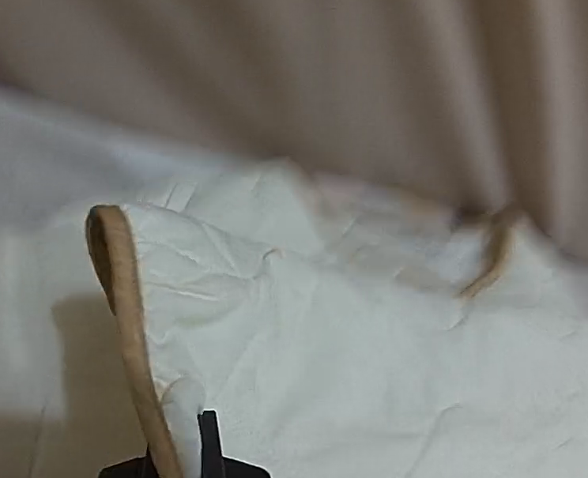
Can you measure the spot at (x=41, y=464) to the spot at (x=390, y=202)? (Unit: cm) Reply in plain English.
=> approx 28.2 centimeters
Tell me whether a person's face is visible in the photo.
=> No, there is no face visible in the photo.
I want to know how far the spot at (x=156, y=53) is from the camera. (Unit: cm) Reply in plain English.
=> Estimated at 24.8 centimeters.
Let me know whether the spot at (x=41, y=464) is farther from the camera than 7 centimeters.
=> yes
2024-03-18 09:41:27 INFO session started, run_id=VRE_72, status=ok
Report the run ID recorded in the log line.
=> The run ID is VRE_72.
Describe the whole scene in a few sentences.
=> A white, slightly wrinkled piece of fabric with tan edging fills much of the view, and its edge is held up between dark gripper fingers at the bottom. Behind it, brownish draped material hangs in soft, blurry folds across the top.
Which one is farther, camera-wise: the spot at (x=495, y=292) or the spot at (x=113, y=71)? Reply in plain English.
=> The spot at (x=495, y=292), it's more distant.
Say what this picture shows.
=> It shows a dark gripper at the tan-trimmed edge of a white, wrinkled fabric, with brownish folds of material behind it.
